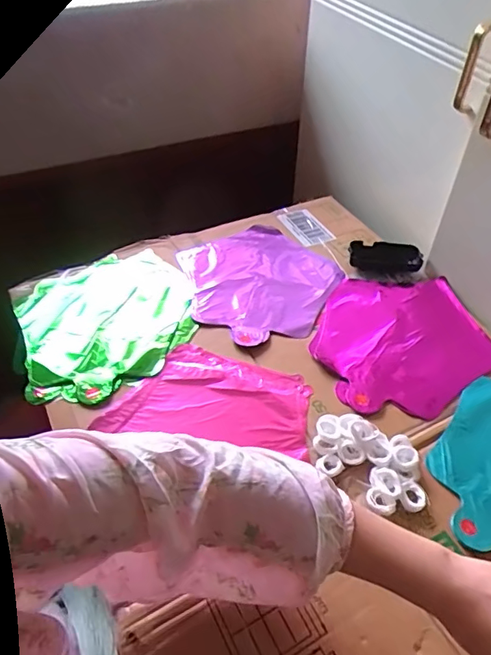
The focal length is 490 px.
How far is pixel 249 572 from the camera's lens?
1.286 ft

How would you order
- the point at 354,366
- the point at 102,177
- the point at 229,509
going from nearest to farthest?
1. the point at 229,509
2. the point at 354,366
3. the point at 102,177

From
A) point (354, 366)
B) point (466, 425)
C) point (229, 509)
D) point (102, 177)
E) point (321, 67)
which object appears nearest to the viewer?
point (229, 509)

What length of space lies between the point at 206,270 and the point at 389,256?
295 millimetres

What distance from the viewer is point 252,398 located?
600mm

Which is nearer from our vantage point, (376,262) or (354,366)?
(354,366)

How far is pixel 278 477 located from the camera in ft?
1.171

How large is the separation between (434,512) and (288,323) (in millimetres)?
301

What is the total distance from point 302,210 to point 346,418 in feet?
1.607

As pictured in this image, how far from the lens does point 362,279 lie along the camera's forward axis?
30.45 inches

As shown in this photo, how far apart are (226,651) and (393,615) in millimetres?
151

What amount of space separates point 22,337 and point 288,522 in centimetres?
51.2

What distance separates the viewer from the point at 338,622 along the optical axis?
43.2 centimetres

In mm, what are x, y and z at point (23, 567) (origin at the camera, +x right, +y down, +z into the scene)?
(-149, 161, 330)

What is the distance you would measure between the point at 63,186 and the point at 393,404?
1.031 meters

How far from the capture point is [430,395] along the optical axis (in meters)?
0.607

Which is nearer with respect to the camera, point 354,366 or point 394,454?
point 394,454

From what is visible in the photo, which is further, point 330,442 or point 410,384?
point 410,384

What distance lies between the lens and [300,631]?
43.0cm

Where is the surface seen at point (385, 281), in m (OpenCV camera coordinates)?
(0.221, -0.072, 0.774)

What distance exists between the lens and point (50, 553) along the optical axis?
33.3cm

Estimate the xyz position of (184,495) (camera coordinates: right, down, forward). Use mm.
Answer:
(-42, 116, 339)

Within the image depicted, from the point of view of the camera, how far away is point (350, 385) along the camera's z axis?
2.018ft
